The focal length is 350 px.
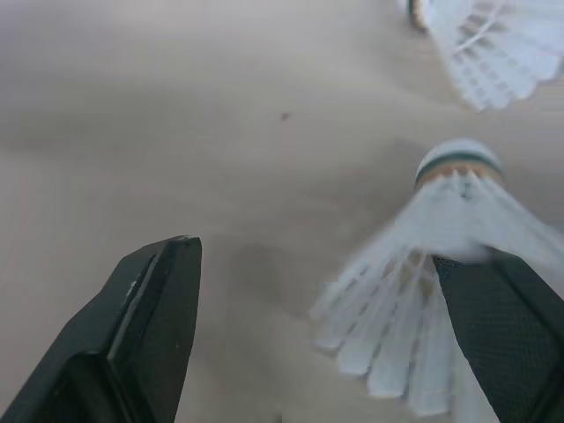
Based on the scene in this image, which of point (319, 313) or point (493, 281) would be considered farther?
point (319, 313)

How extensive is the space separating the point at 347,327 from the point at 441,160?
0.064m

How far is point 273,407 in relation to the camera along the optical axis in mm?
90

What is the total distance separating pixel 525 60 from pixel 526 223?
9.5cm

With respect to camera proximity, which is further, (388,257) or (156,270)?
(388,257)

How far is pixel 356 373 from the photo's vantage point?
98 mm

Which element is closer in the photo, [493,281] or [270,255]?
[493,281]

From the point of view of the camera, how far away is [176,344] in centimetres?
7.3

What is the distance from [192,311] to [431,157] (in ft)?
0.307

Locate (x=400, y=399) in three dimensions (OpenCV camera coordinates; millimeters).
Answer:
(32, 52, 95)

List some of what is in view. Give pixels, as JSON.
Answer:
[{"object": "white shuttlecock", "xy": [432, 229]}]

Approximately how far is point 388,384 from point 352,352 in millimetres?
13

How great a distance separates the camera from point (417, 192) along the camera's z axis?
0.112 metres

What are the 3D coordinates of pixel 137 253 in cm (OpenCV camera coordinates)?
(-3.2, 0.9, 7.5)

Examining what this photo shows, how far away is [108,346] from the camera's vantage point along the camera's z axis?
5.5 cm

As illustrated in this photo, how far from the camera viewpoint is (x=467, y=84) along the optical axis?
157mm

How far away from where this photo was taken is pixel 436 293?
0.101 meters

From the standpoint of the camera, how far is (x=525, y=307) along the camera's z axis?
62 mm
